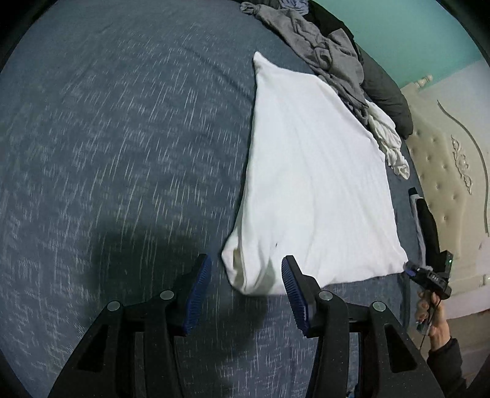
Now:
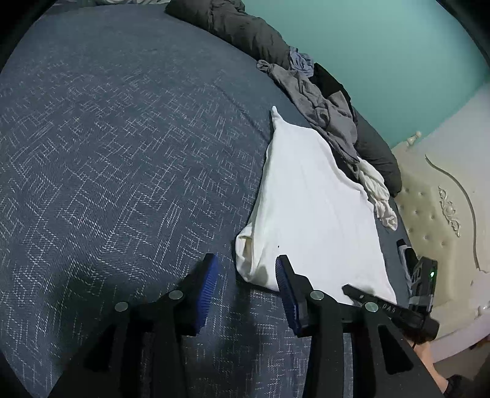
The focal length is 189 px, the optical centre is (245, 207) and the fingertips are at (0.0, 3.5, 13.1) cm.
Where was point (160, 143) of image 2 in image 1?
[115, 163]
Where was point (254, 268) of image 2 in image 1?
[247, 281]
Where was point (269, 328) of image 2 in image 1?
[266, 331]
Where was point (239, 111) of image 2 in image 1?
[215, 74]
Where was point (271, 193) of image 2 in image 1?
[258, 176]
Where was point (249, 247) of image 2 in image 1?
[238, 259]
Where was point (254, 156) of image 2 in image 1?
[240, 133]
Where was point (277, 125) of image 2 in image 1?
[259, 81]
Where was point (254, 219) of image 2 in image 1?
[240, 222]
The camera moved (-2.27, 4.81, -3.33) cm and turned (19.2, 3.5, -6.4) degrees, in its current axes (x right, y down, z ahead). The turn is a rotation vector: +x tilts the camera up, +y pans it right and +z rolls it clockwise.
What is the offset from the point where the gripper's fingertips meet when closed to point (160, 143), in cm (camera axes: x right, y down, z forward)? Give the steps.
In image 1: (115, 163)
Lens distortion: noticeable, but triangulation still works here
Corrected for the turn = (115, 163) rotated by (-19.2, -3.5, 6.4) degrees = (104, 212)
Parallax in y = 212 - 143 = 69 px
Pixels from centre = 212 - 207 = 5 px
Depth = (focal length · move down - pixels from centre · move ahead) / parallax = (189 · 4.81 - 5 · (-3.33)) / 69 = (909.09 - (-16.65)) / 69 = 925.74 / 69 = 13.4 cm
Right of the camera ≈ -6.8 cm
Down from the camera ≈ -5.1 cm
From the fingertips = (right, down, depth) - fingertips = (-6.8, -5.1, 13.4) - (0.0, 3.5, 13.1) = (-6.8, -8.6, 0.3) cm
Is that point where the fingertips would close? no
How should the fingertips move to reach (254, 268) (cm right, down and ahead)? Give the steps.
In image 1: (247, 281)
Lens distortion: small
Corrected for the turn = (247, 281) rotated by (-19.2, -3.5, 6.4) degrees = (220, 368)
Parallax in y = 368 - 268 = 100 px
Pixels from centre = 368 - 207 = 161 px
Depth = (focal length · move down - pixels from centre · move ahead) / parallax = (189 · 4.81 - 161 · (-3.33)) / 100 = (909.09 - (-536.13)) / 100 = 1445.22 / 100 = 14.5 cm
Right of the camera ≈ 0.7 cm
Down from the camera ≈ 4.8 cm
From the fingertips = (right, down, depth) - fingertips = (0.7, 4.8, 14.5) - (0.0, 3.5, 13.1) = (0.7, 1.3, 1.4) cm
Is that point where the fingertips would close? maybe
